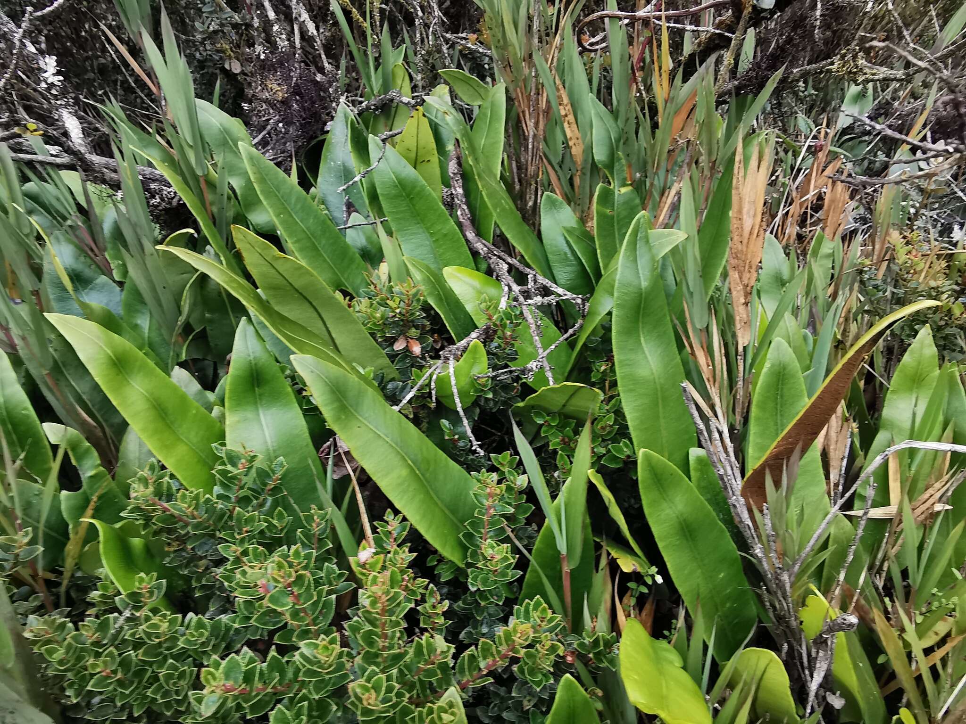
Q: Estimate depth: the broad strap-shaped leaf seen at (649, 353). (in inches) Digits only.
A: 23.6
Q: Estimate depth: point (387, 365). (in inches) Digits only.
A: 26.6
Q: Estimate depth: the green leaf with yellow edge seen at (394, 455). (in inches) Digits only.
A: 21.4
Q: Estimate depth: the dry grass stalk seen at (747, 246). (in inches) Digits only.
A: 24.3
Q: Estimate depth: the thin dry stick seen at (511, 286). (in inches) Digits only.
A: 26.3
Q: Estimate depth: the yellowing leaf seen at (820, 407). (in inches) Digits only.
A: 20.4
